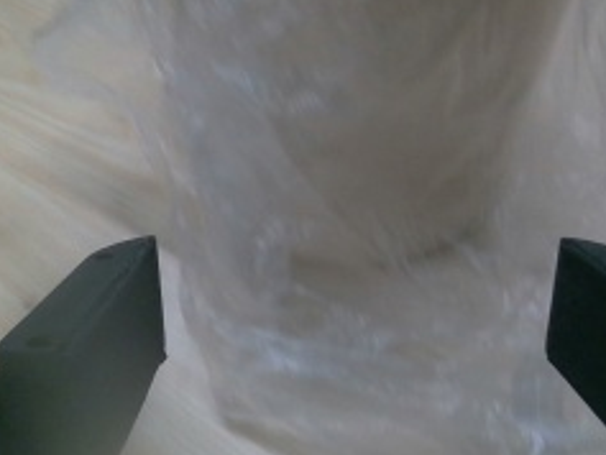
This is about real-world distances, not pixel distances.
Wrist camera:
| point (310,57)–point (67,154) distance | 7in |
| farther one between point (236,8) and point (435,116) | Point (435,116) |
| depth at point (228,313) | 8in |
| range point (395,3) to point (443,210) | 3in |
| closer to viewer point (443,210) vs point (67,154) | Point (443,210) |
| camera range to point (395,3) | 5in |
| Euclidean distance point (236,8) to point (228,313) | 4in |
